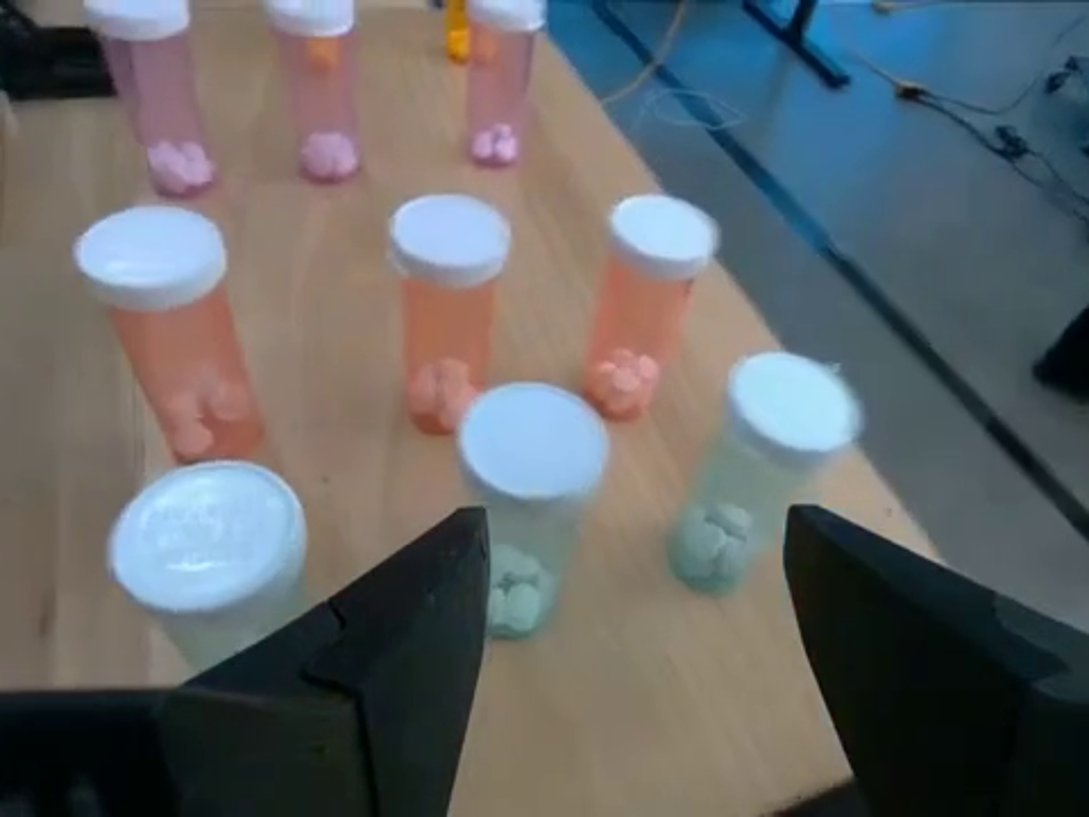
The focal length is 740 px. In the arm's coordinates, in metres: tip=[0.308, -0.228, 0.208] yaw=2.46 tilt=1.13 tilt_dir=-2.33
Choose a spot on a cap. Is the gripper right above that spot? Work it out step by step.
Cap: at (663, 230)
Spot straight below the gripper: (573, 717)
Offset right in the image ≈ 0.011 m
Offset up in the image ≈ 0.096 m
Image right, in the arm's axes = (cos(yaw), sin(yaw)) = (cos(2.46), sin(2.46)) = (-0.777, 0.630)
Image up, in the arm's axes = (-sin(yaw), cos(yaw)) = (-0.630, -0.777)
Move = offset right · image right + offset up · image up = 0.011 · (-0.777, 0.630) + 0.096 · (-0.630, -0.777) = (-0.069, -0.068) m
Target = tip + move = (0.308, -0.228) + (-0.069, -0.068) = (0.239, -0.296) m
Length of the move = √((-0.069)² + (-0.068)²) = 0.097 m
Lined up (within 0.02 m)? 0.097 ≥ 0.02, so no
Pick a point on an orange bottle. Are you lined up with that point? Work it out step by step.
Orange bottle: at (148, 250)
Spot straight below the gripper: (573, 717)
Offset right in the image ≈ -0.098 m
Offset up in the image ≈ 0.062 m
Image right, in the arm's axes = (cos(yaw), sin(yaw)) = (cos(2.46), sin(2.46)) = (-0.777, 0.630)
Image up, in the arm's axes = (-sin(yaw), cos(yaw)) = (-0.630, -0.777)
Move = offset right · image right + offset up · image up = -0.098 · (-0.777, 0.630) + 0.062 · (-0.630, -0.777) = (0.037, -0.110) m
Target = tip + move = (0.308, -0.228) + (0.037, -0.110) = (0.345, -0.338) m
Length of the move = √(0.037² + (-0.110)²) = 0.116 m
Lined up (within 0.02 m)? 0.116 ≥ 0.02, so no
